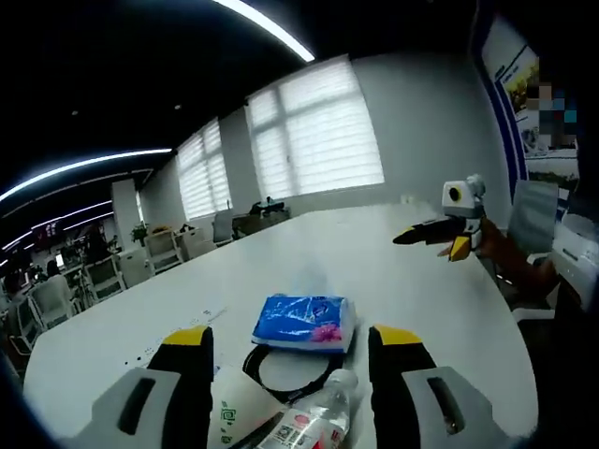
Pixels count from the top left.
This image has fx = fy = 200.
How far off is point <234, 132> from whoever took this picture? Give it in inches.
106.7in
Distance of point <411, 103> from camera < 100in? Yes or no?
Yes
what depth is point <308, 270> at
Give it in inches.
21.6in
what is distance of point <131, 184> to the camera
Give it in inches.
152.1in
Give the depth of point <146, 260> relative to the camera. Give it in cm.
220.1cm
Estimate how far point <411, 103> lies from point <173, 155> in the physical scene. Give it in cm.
468.3cm
